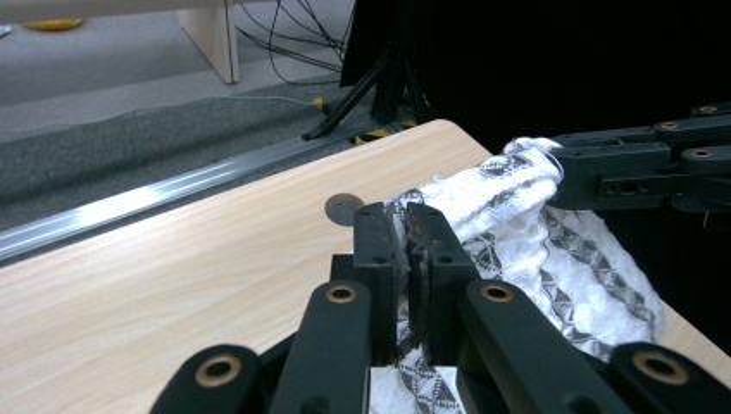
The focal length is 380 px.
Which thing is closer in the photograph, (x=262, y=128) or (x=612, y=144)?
(x=612, y=144)

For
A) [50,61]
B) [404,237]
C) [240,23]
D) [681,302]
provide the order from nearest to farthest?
[404,237]
[681,302]
[50,61]
[240,23]

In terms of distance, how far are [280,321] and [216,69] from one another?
1.57m

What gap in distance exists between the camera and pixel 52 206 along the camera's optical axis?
42.24 inches

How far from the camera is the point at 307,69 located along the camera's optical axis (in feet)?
5.78

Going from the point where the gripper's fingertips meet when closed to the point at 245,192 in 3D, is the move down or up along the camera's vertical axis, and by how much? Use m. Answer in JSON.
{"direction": "up", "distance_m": 0.024}

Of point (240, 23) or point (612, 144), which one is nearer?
point (612, 144)

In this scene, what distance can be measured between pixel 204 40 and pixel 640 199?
6.007ft

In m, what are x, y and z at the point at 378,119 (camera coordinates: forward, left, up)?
(1.536, -0.052, 0.358)

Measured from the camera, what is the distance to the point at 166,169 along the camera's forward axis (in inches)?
48.62

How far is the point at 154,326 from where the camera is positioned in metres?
0.31

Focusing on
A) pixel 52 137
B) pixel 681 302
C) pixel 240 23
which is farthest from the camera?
pixel 240 23

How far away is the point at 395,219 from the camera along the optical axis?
103 millimetres

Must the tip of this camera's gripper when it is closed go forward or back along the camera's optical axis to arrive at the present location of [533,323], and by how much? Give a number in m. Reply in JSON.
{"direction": "back", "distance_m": 0.052}

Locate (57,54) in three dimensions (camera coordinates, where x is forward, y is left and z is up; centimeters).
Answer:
(149.9, 124.3, 61.8)

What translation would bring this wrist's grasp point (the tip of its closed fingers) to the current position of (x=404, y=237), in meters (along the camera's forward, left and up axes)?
(-0.017, 0.000, 0.000)

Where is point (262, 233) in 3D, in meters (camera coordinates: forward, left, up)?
(0.390, 0.107, -0.028)

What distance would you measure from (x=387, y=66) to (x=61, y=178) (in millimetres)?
1121

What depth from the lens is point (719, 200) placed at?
11.9cm

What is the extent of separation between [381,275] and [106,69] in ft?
6.08

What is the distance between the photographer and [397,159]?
1.656 ft

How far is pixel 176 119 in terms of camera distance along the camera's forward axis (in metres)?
1.39

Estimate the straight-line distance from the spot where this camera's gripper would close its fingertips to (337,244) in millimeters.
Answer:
290

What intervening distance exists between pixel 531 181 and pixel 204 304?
0.30 m

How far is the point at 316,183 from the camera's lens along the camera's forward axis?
45.0 centimetres

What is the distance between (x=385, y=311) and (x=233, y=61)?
1653 mm

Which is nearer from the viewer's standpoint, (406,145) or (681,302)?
(406,145)
